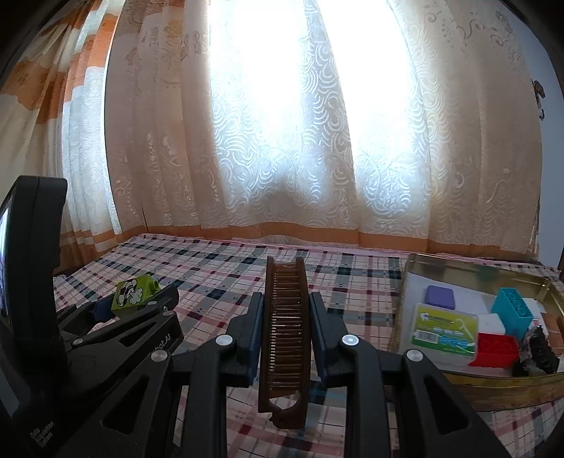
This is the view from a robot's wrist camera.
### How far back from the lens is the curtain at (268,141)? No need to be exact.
The curtain at (268,141) sits about 41 cm away.

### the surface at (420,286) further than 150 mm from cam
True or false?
True

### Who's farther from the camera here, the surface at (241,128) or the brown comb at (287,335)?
The surface at (241,128), I'd say.

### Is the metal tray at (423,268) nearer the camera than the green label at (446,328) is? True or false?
False

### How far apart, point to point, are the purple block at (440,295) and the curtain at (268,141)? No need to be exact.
approx 41 cm

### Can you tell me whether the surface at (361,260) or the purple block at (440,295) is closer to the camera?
Closer: the purple block at (440,295)

